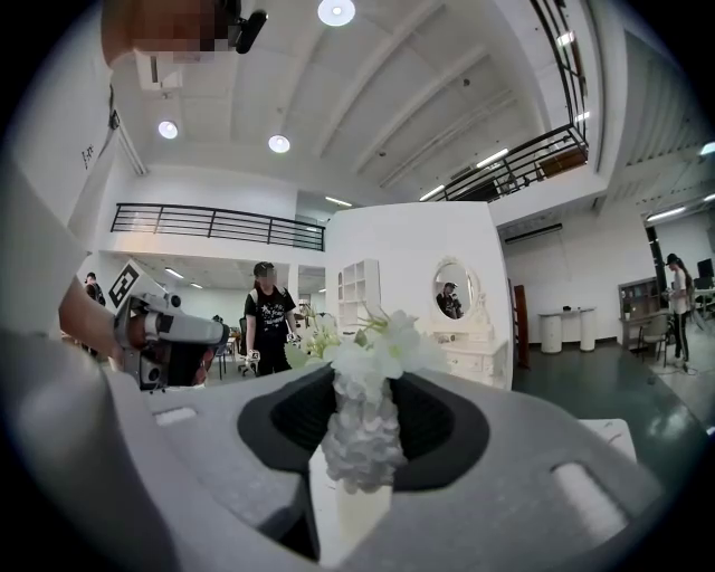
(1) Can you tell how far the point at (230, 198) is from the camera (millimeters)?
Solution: 3625mm from the camera.
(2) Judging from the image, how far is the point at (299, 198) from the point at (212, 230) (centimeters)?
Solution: I get 292.3cm.
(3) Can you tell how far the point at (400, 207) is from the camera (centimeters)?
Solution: I'd estimate 231.9cm.
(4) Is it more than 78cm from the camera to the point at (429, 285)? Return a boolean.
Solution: true
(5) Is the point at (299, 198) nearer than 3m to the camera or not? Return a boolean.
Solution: false
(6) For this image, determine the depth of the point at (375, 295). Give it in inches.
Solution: 99.6in.
